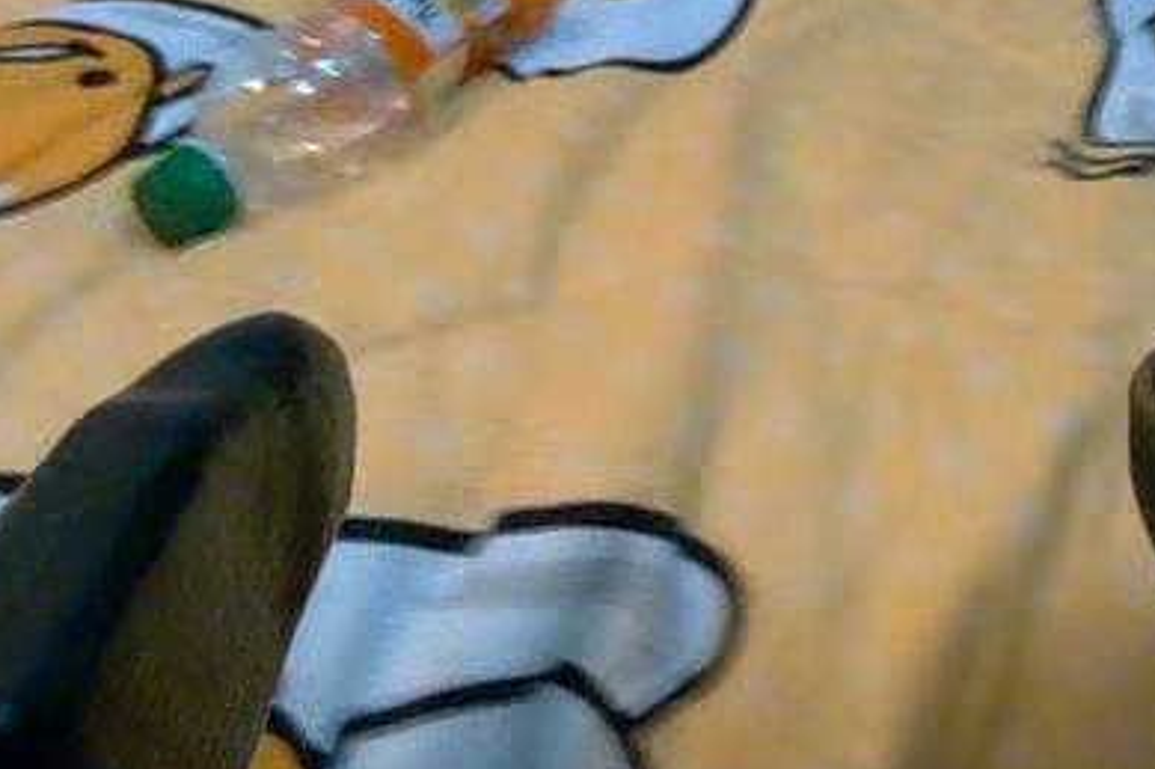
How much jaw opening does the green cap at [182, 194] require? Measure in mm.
About 26 mm.
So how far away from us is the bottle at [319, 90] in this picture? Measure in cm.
Estimated at 39.9 cm.
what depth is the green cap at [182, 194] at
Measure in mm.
The depth is 355 mm.
